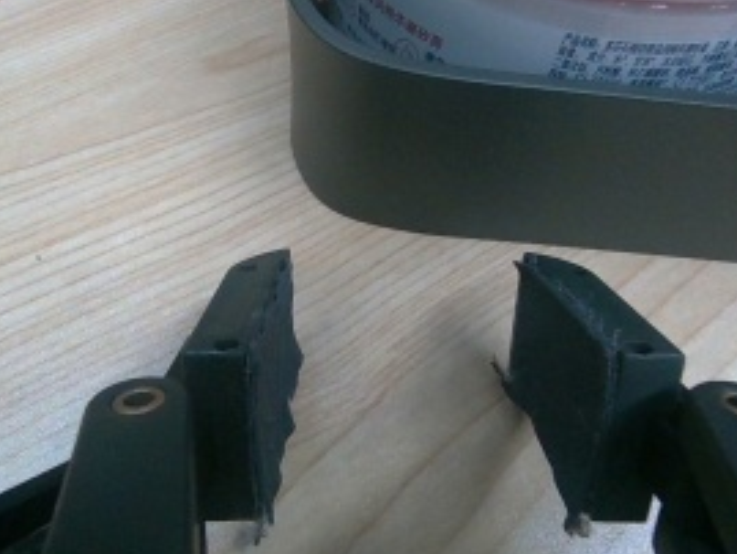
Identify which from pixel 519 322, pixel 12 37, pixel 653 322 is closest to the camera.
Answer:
pixel 519 322

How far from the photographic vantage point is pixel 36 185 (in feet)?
0.41

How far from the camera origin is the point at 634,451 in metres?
0.07

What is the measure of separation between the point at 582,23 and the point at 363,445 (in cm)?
7.5

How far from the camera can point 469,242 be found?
0.13 meters

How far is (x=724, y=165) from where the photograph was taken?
0.338 ft

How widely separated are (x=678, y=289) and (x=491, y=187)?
0.153ft

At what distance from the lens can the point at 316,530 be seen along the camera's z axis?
95 mm

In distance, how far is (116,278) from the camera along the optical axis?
115 mm

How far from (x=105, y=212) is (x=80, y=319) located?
0.03 metres

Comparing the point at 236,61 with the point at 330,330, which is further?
the point at 236,61

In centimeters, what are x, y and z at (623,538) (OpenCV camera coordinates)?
(4.2, 4.3, 9.8)

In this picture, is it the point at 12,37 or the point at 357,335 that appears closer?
the point at 357,335

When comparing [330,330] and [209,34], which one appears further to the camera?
[209,34]

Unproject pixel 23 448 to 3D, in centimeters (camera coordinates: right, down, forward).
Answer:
(-5.8, 2.9, 9.8)

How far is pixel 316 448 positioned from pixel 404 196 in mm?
50

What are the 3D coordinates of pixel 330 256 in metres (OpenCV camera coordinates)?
(-0.008, -0.004, 0.121)

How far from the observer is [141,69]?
0.14 m

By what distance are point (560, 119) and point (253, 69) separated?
0.273 ft

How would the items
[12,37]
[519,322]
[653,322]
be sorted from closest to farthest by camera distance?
[519,322], [653,322], [12,37]

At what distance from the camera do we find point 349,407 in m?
0.11

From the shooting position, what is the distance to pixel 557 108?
3.69 inches

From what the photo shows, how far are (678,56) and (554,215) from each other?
0.115 ft
